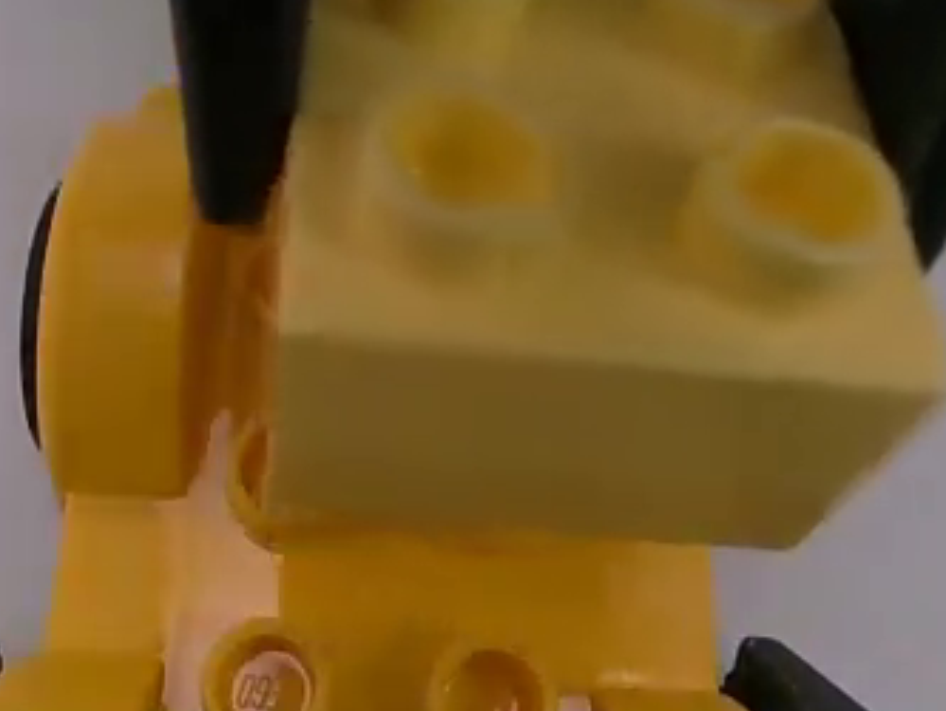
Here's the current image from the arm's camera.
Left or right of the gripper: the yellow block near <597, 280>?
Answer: right
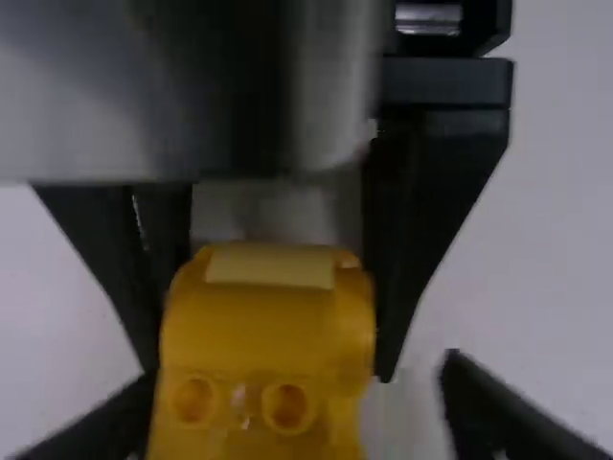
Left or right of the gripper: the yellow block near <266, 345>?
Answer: left
